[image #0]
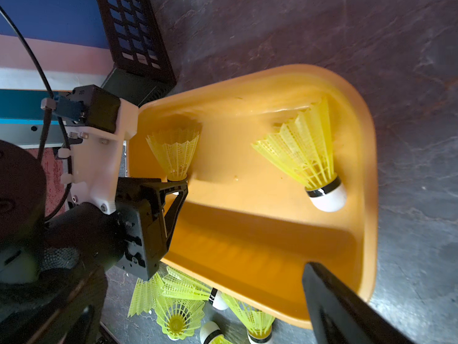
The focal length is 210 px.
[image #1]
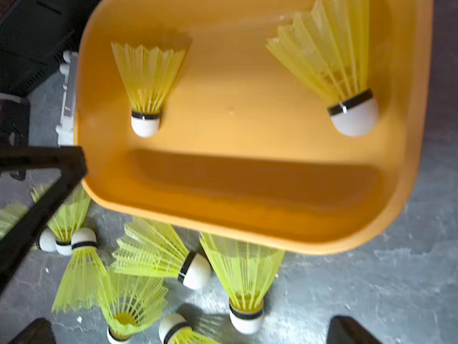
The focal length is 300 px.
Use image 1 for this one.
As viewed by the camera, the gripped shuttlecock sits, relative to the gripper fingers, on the left.
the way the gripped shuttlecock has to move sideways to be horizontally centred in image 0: left.
